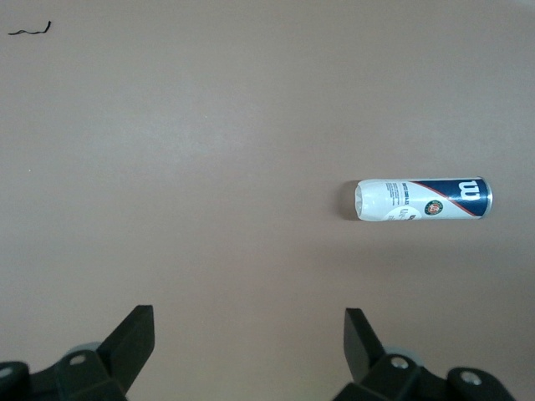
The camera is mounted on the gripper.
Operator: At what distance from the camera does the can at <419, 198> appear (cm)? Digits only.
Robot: 54.2
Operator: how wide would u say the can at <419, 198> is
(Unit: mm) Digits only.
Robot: 69
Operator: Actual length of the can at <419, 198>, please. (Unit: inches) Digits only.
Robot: 8.9
